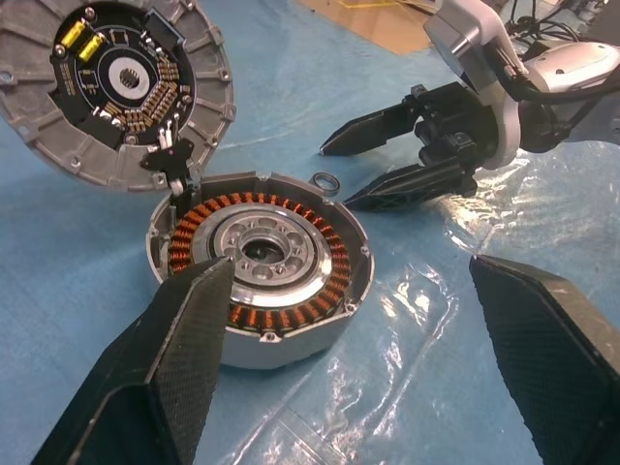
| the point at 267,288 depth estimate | 15.0 centimeters |
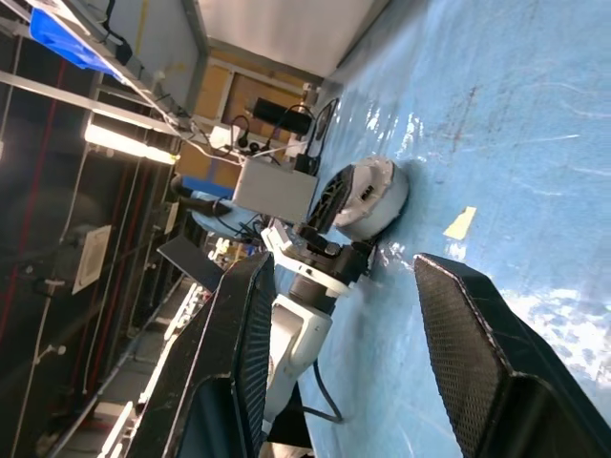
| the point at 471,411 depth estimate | 7.1 centimeters |
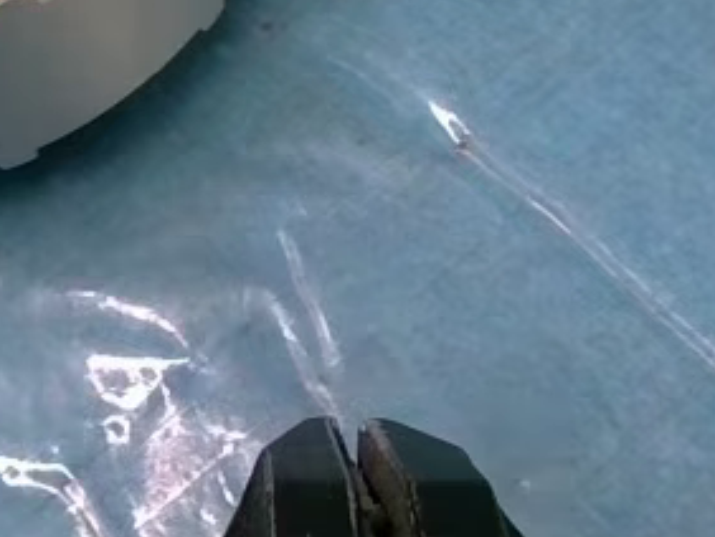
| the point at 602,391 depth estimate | 12.3 centimeters |
